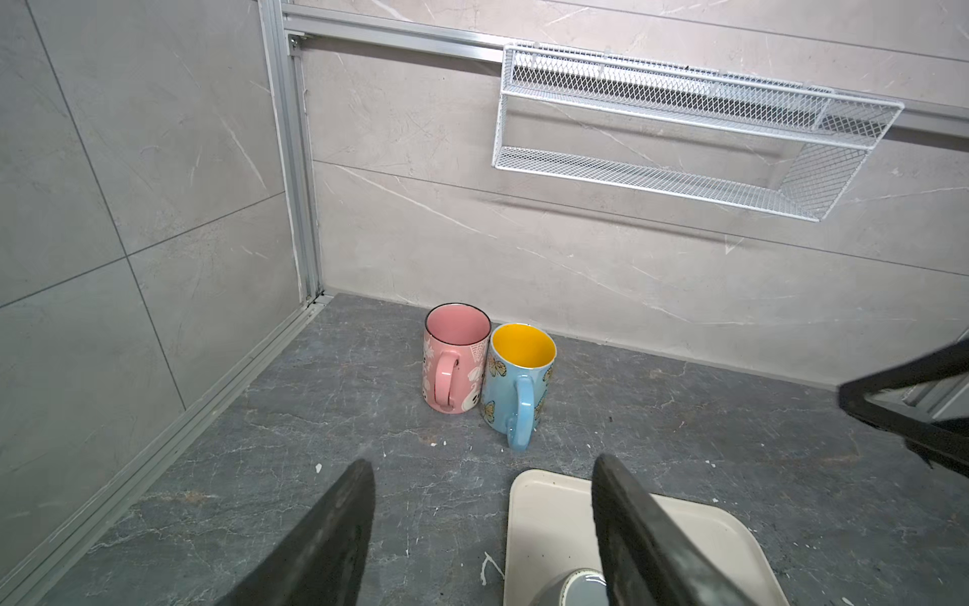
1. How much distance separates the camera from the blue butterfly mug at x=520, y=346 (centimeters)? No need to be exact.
46 cm
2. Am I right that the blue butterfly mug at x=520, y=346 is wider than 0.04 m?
yes
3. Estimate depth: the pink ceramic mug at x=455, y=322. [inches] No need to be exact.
19 in
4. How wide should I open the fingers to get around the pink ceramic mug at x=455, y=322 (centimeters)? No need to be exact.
8 cm
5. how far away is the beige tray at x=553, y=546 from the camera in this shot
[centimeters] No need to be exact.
34 cm
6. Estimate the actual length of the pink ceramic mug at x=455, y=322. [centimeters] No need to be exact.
14 cm
